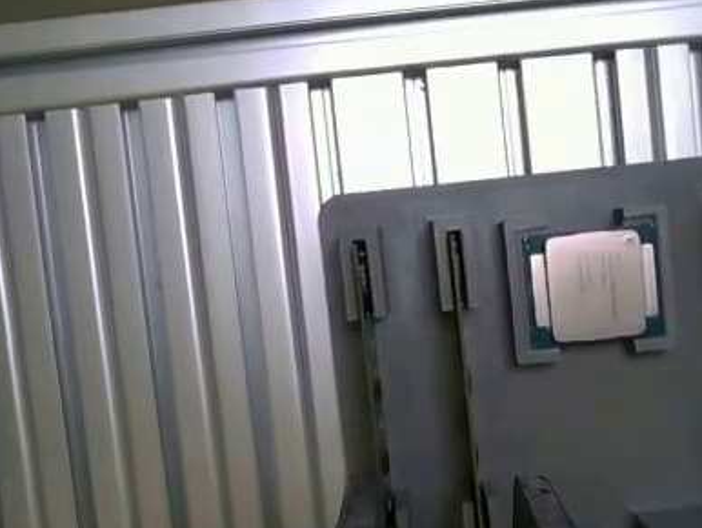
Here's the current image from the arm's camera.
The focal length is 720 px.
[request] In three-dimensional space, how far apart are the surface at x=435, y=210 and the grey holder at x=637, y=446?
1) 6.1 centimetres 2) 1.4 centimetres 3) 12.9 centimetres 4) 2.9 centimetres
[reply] 3)
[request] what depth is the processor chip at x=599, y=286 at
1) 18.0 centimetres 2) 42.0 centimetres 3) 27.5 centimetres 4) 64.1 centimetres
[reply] 3)
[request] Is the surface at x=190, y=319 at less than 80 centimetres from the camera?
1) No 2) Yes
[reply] 2)
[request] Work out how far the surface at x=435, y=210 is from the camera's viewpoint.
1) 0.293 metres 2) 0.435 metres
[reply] 1)
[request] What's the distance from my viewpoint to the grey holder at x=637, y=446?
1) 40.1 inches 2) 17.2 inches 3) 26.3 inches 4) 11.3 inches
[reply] 4)
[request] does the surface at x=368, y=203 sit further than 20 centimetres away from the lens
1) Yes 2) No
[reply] 1)
